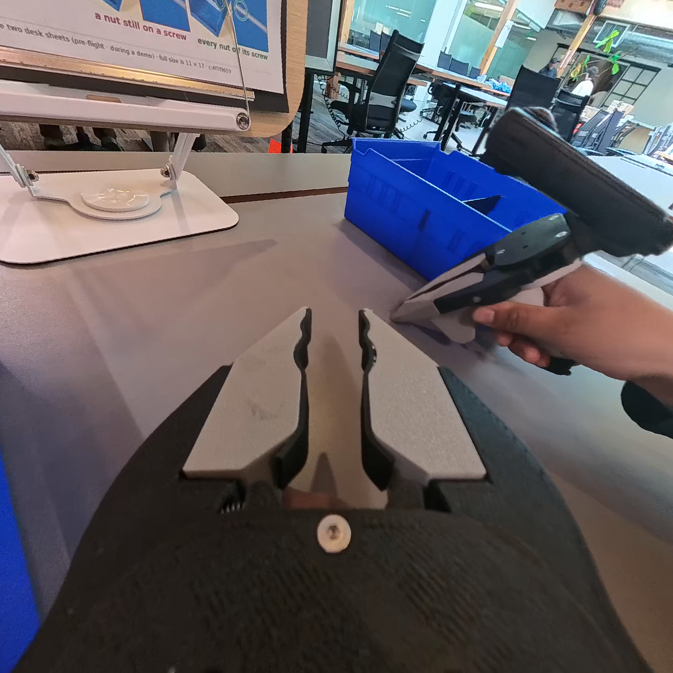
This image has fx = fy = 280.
* **the surface at (7, 579) distance to camera:** 0.121 m
* **distance from camera to the surface at (163, 318):** 0.236 m
* **3D distance between the surface at (653, 109) and the surface at (512, 252):** 8.031 m
* **distance camera to the surface at (406, 265):** 0.386 m
